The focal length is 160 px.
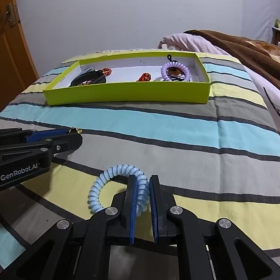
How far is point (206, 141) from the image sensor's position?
16.3 cm

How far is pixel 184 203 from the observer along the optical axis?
12.2cm

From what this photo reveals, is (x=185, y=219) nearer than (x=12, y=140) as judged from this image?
Yes

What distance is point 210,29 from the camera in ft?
3.790

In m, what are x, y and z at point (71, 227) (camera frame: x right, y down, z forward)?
(-0.033, 0.043, 0.063)

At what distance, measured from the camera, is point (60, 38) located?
99.0cm

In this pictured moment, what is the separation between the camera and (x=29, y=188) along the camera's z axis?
14.2cm

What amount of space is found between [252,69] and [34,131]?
0.627 m

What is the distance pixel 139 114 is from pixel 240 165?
0.139 metres

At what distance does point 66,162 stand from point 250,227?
196 mm

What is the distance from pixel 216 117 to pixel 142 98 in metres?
0.105

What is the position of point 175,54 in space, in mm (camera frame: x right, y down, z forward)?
(76, -184, 296)

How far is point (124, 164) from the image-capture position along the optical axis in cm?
14.3

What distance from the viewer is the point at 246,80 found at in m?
0.254

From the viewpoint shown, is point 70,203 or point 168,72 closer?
point 70,203

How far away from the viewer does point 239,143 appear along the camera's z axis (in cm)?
15.2

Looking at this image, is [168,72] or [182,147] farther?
[168,72]
